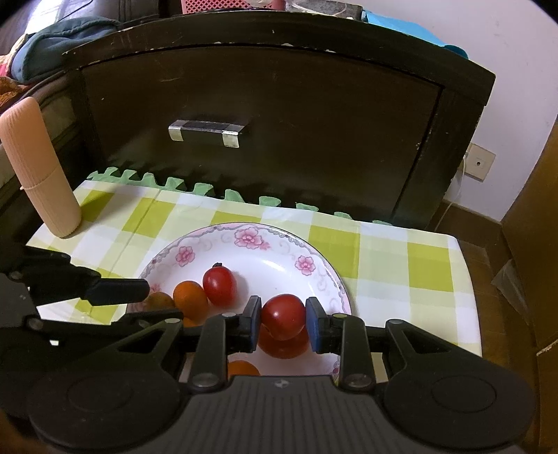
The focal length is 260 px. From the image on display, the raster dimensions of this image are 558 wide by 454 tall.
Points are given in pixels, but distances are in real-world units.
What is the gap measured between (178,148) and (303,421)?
0.332m

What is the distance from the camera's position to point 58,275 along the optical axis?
11.0 cm

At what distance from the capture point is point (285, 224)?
0.945 feet

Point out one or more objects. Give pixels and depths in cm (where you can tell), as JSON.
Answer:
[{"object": "metal handle", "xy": [206, 133], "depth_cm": 25.6}, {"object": "larger tomato", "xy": [281, 346], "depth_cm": 15.5}, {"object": "ribbed beige cylinder", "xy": [38, 168]}, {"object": "red tomato", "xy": [283, 317], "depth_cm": 13.7}, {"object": "green-and-white checked cloth", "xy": [384, 258], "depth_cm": 26.2}]

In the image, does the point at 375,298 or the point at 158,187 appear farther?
the point at 158,187

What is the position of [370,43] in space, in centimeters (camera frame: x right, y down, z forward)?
(7.5, -16.7, 16.1)

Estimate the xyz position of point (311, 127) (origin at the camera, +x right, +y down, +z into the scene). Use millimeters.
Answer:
(31, -115, 242)

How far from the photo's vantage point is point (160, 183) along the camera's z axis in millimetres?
350

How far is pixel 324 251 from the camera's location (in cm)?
26.8

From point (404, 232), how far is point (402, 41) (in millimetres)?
208

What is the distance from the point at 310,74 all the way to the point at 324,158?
91mm

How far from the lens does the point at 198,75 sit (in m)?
0.224

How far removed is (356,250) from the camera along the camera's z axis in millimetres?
269

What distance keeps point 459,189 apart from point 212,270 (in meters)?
0.725

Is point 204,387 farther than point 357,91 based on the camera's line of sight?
No

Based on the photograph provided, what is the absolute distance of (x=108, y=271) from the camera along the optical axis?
0.243m

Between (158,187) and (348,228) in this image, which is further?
(158,187)

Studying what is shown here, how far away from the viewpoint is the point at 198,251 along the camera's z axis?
9.50 inches
